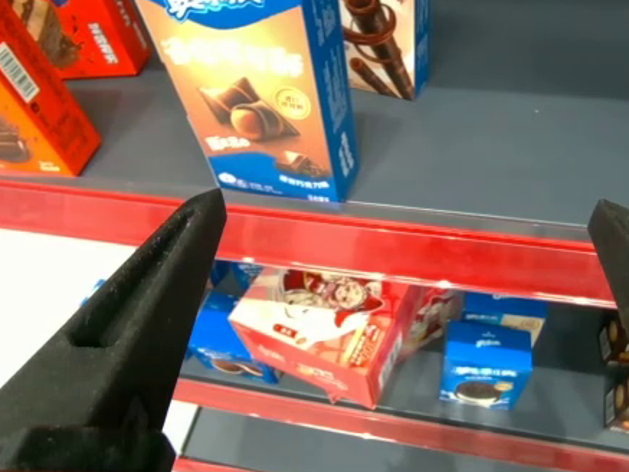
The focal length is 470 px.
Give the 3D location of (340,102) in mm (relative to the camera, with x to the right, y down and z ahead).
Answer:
(14, -71, 250)

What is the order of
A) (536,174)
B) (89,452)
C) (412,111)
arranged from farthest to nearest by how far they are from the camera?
(412,111)
(536,174)
(89,452)

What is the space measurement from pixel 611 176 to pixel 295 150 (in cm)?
19.4

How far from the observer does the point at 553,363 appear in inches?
23.45

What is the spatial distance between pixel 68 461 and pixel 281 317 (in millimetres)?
386

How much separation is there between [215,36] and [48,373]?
0.180 metres

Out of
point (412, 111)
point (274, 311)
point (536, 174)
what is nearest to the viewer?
point (536, 174)

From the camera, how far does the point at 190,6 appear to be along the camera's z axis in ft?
0.694

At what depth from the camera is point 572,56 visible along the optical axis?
349 millimetres

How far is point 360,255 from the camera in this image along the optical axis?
0.290 m

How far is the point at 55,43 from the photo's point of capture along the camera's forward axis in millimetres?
395

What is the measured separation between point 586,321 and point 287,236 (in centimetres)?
52.1

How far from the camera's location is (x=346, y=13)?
0.310 metres

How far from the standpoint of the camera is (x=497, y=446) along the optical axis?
0.574 metres

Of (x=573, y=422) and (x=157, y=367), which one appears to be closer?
(x=157, y=367)

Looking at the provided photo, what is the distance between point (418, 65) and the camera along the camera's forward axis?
1.068 ft

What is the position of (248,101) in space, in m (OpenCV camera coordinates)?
(-0.033, -0.068, 0.243)

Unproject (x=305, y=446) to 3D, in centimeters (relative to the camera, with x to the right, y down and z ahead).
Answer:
(-1.5, 42.5, 95.5)

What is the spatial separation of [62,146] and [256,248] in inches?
5.67

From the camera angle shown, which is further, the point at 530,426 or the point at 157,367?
the point at 530,426

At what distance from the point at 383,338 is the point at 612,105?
0.858ft

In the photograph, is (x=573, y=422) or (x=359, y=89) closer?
(x=359, y=89)

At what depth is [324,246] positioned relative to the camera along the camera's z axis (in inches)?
11.63
